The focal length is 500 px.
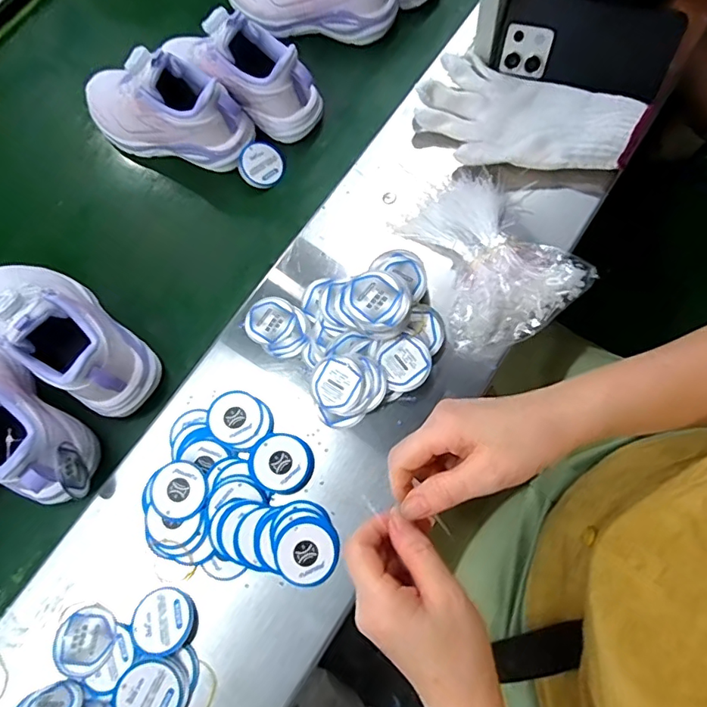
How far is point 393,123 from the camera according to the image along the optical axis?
54.3 cm

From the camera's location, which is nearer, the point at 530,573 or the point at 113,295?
the point at 530,573

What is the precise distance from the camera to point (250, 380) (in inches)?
18.05

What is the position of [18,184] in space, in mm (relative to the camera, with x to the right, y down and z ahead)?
(-416, -210, 622)

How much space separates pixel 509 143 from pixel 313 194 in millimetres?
207

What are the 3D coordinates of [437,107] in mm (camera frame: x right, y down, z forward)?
(88, -255, 520)

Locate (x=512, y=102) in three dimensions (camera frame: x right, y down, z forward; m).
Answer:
(0.162, -0.256, 0.512)

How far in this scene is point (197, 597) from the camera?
0.406 metres

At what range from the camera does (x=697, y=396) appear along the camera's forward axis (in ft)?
0.987

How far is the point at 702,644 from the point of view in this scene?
256 mm

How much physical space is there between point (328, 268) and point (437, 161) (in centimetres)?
16.1

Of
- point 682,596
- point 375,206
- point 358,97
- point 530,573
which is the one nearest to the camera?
point 682,596

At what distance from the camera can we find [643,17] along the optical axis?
462mm

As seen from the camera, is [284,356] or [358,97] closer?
[284,356]

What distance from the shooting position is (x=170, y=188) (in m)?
0.573

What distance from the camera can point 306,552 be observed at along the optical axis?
39.7cm

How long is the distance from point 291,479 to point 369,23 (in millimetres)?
520

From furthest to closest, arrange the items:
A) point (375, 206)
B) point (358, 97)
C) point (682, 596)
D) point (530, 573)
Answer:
point (358, 97) → point (375, 206) → point (530, 573) → point (682, 596)

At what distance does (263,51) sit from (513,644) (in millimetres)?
625

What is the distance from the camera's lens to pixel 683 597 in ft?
0.919

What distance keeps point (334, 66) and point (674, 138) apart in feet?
3.013

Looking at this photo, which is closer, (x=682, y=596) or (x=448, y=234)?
(x=682, y=596)

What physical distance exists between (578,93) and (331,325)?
0.337m
